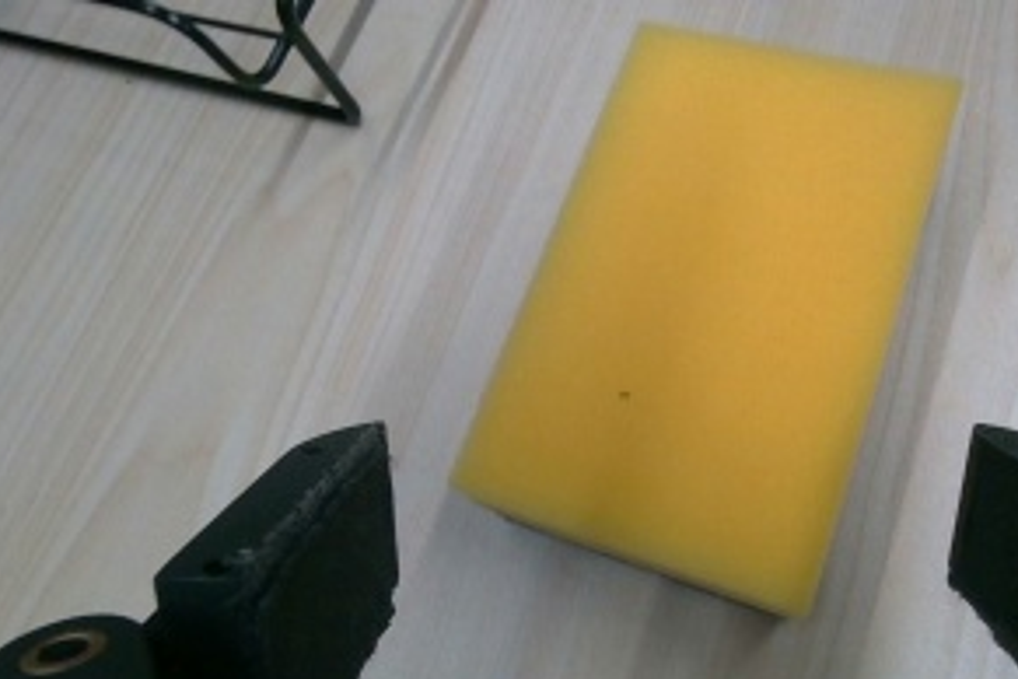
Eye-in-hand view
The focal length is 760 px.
Question: Find the depth of the sponge. Tell me briefly.
Answer: The depth is 145 millimeters.

Question: width check, the sponge vs 30 millimeters: is it wider
True or false?
Answer: True.

